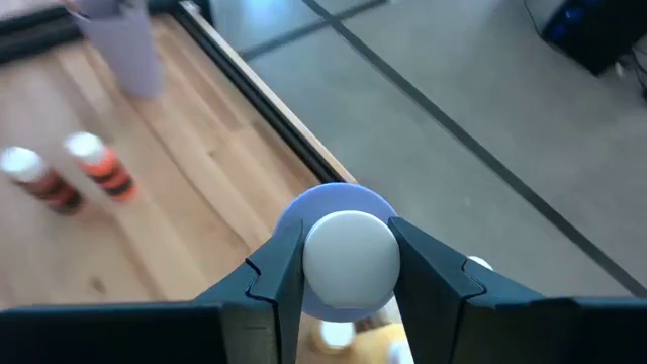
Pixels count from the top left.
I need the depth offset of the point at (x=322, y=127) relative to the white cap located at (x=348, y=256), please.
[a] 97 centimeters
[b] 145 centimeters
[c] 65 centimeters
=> b
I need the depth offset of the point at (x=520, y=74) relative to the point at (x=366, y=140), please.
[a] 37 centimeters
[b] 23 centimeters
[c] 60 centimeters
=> a
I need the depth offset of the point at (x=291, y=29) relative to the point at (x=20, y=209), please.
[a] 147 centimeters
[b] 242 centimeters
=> a
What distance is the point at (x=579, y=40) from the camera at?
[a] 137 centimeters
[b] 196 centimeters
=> b
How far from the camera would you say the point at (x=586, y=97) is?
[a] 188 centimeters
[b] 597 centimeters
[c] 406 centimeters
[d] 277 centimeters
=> a
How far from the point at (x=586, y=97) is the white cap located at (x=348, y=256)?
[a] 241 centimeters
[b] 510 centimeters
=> a
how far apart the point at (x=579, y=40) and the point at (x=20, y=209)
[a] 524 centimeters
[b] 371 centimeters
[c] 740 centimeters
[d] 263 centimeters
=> d
